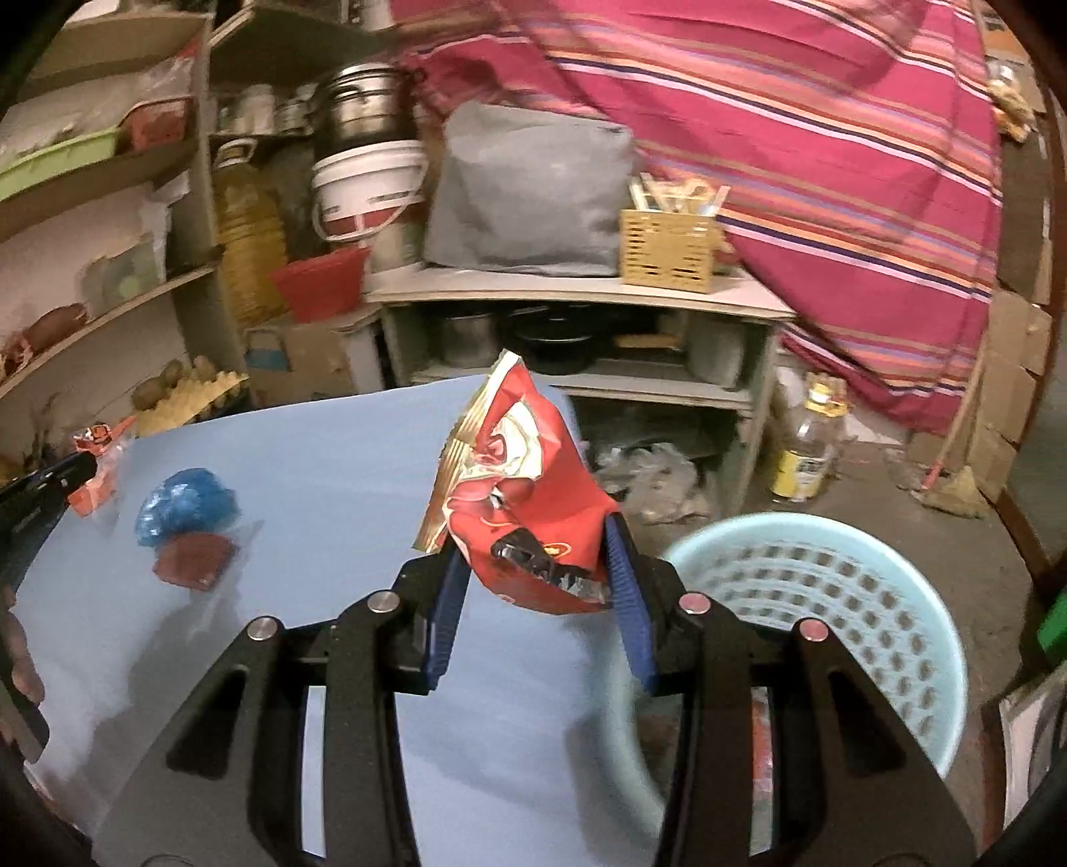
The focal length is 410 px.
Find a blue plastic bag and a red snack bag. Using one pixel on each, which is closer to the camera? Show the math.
Blue plastic bag: at (191, 501), depth ≈ 27.2 cm
Red snack bag: at (517, 498), depth ≈ 10.6 cm
Compare the depths: 10.6 < 27.2
Closer: red snack bag
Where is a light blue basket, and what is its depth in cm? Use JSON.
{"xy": [775, 567], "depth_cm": 26.8}
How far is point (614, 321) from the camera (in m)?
0.822
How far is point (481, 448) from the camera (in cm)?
12.1
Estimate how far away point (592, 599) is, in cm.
10.7
